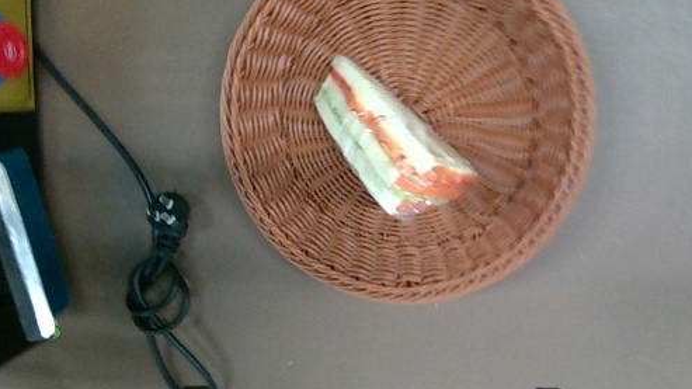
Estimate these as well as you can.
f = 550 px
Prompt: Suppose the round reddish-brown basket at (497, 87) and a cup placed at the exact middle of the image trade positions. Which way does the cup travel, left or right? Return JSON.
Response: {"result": "right"}

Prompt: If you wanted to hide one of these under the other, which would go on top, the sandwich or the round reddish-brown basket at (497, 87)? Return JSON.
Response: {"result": "the round reddish-brown basket"}

